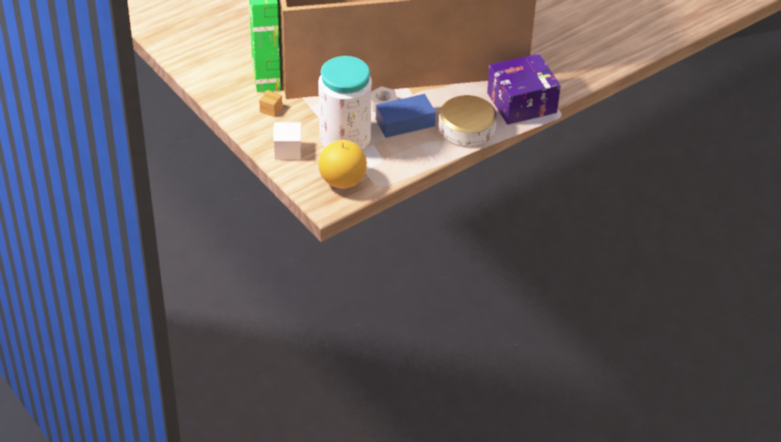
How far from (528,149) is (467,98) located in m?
1.230

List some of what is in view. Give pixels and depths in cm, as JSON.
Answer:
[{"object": "block", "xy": [405, 115], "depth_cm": 233.4}]

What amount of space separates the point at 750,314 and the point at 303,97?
1.264 metres

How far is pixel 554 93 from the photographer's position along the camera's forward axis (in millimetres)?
2357

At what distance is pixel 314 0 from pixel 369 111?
1.197 ft

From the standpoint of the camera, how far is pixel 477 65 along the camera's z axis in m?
2.414

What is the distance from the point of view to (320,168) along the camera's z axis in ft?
7.338

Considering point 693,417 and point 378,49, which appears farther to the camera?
point 693,417

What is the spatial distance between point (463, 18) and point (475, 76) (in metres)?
0.118

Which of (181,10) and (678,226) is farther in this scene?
(678,226)

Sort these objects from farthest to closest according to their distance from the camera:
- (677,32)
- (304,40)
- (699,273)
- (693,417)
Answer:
(699,273)
(693,417)
(677,32)
(304,40)

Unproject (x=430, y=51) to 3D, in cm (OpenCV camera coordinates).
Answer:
(6.1, -25.8, 237.8)

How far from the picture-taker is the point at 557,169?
3524 millimetres

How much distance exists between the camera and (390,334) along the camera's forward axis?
3.170 meters

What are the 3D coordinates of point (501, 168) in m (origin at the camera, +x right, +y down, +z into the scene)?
(0.249, -0.119, 3.524)

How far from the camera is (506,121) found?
7.768 feet

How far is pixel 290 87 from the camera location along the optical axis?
238.4cm

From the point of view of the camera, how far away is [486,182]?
3.489 metres
